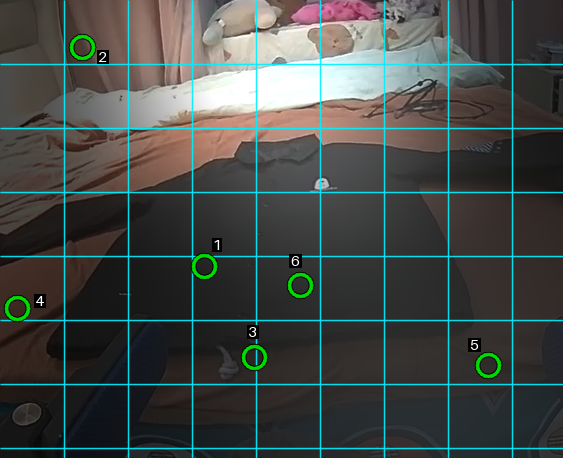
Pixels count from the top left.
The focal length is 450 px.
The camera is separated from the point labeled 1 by 0.552 m.
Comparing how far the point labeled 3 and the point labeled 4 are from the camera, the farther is the point labeled 4.
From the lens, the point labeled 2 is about 1.946 m away.
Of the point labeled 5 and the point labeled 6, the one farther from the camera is the point labeled 6.
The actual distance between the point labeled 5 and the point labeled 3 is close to 0.229 m.
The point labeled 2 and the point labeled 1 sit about 1.890 m from each other.
